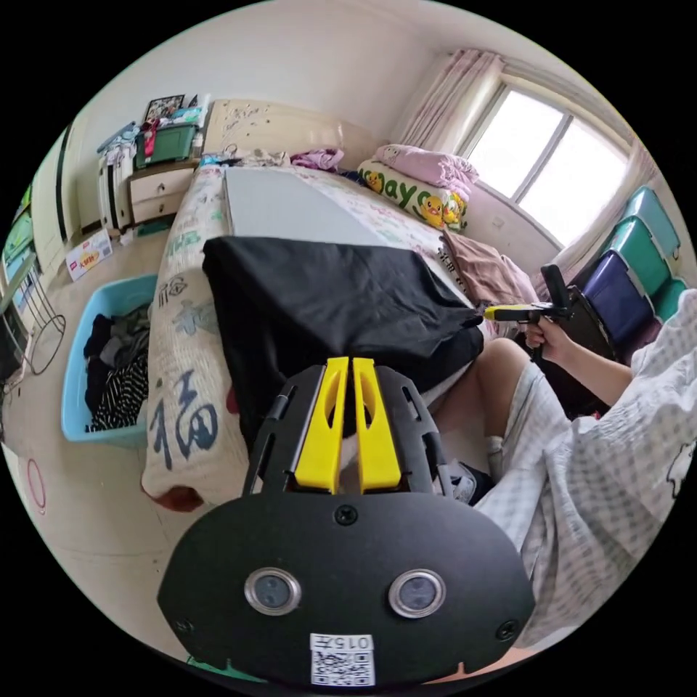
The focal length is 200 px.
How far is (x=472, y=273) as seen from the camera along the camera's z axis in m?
0.681

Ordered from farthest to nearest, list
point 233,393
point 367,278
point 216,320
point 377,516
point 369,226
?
1. point 369,226
2. point 367,278
3. point 216,320
4. point 233,393
5. point 377,516

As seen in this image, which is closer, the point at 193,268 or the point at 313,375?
the point at 313,375

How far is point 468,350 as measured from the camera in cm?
41.7

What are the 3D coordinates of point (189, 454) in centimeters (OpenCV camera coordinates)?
(-17.3, 10.5, 16.1)

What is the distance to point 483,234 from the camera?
1.416 m

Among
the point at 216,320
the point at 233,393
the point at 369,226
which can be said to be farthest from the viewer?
the point at 369,226

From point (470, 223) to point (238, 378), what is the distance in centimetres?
218.2

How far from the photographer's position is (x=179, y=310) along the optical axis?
23.9cm

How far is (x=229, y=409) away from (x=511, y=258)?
205.1 cm

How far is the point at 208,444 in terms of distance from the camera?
0.568ft

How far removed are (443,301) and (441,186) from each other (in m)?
1.303

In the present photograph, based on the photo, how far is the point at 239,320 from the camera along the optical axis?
24.4 cm

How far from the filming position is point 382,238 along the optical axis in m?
0.681

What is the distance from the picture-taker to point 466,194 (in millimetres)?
1165

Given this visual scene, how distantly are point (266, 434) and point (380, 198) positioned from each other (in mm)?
1786

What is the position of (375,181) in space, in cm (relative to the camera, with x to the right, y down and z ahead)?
(21.0, -152.1, 136.4)

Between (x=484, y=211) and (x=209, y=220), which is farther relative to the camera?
(x=484, y=211)

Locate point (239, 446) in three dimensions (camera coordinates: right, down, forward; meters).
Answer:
(-0.120, 0.096, 0.189)

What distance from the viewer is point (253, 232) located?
0.406 meters

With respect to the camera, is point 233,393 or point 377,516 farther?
point 233,393

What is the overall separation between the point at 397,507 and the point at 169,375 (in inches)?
10.84

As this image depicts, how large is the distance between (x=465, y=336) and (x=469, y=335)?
0.018m
